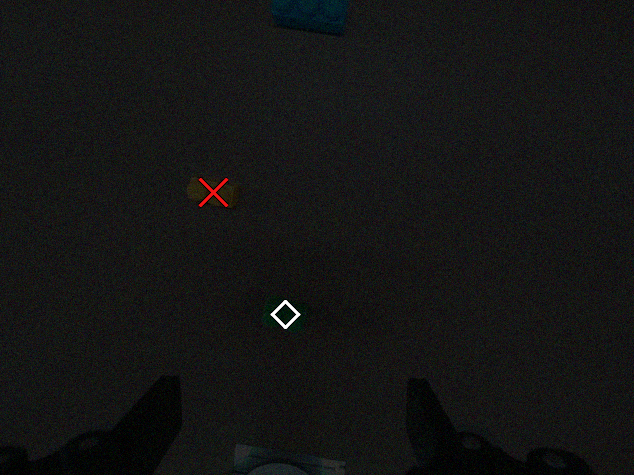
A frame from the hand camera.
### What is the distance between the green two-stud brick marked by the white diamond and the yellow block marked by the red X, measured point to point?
20.3 centimeters

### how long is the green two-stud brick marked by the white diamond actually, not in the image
6.3 centimeters

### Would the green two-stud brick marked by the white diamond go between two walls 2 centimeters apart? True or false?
false

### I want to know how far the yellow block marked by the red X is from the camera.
52.7 centimeters

